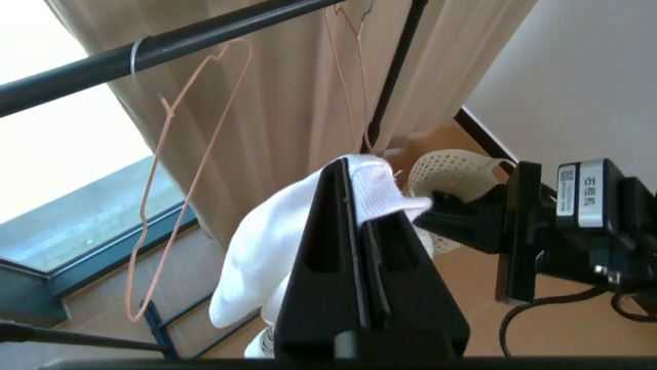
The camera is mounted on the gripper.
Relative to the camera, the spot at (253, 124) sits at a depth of 82 centimetres.
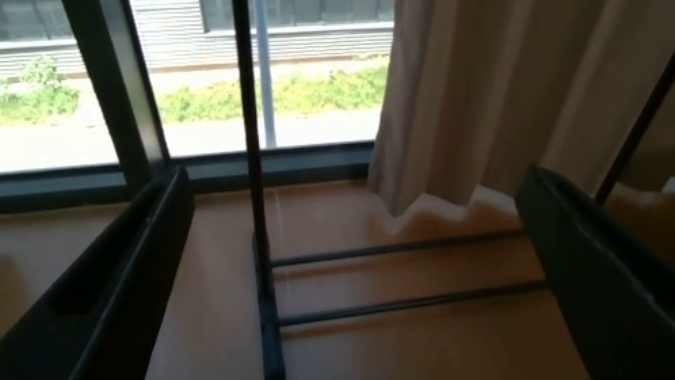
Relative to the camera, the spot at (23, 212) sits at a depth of 122 centimetres.
